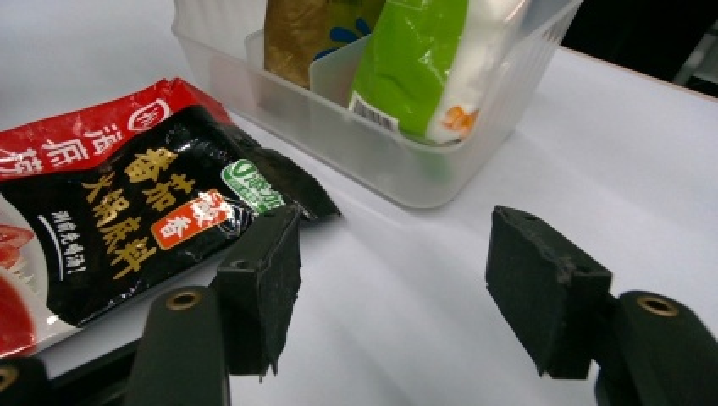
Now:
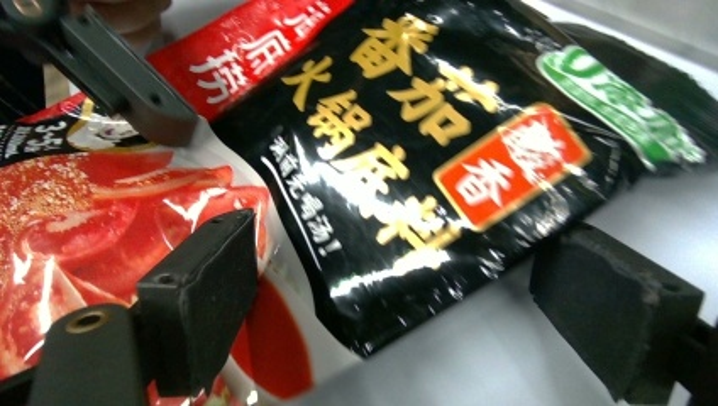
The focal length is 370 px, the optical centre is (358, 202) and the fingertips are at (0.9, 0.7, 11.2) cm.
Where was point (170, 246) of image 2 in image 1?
out of view
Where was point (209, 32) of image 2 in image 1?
[13, 134]
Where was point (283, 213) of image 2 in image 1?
[48, 250]
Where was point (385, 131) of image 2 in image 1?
[134, 210]
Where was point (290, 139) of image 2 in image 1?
[74, 214]
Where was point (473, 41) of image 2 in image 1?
[193, 161]
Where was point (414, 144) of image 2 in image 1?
[146, 213]
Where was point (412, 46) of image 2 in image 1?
[161, 167]
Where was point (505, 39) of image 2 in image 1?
[210, 159]
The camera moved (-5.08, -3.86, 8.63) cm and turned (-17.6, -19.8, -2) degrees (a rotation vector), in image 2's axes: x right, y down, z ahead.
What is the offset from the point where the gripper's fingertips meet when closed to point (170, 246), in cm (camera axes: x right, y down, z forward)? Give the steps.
In image 1: out of view, so can't triangulate
Depth by eye ≈ 8.7 cm
Right of the camera = (x - centre x) * depth / focal length = (170 - 358) * 8.7 / 370 = -4.4 cm
Down from the camera = (y - centre y) * depth / focal length = (246 - 202) * 8.7 / 370 = 1.0 cm
From the fingertips = (right, down, depth) - fingertips = (-4.4, 1.0, 8.7) - (0.9, 0.7, 11.2) = (-5.3, 0.3, -2.5) cm
Is that point where the fingertips would close? no
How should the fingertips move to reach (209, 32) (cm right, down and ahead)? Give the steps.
In image 1: (13, 134)
Lens distortion: small
Corrected for the turn = (13, 134) rotated by (17.6, 19.8, 2) degrees = (183, 26)
Parallax in x = 183 - 209 = -26 px
Pixels from centre = 183 - 358 = -175 px
Depth = (focal length * move right - pixels from centre * move ahead) / parallax = (370 * (-5.08) - (-175) * 8.63) / (-26) = (-1879.6 - (-1510.25)) / (-26) = -369.35 / (-26) = 14.2 cm
Right of the camera = (x - centre x) * depth / focal length = (209 - 358) * 14.2 / 370 = -5.7 cm
Down from the camera = (y - centre y) * depth / focal length = (32 - 202) * 14.2 / 370 = -6.5 cm
From the fingertips = (right, down, depth) - fingertips = (-5.7, -6.5, 14.2) - (0.9, 0.7, 11.2) = (-6.6, -7.2, 3.0) cm
Is that point where the fingertips would close? no
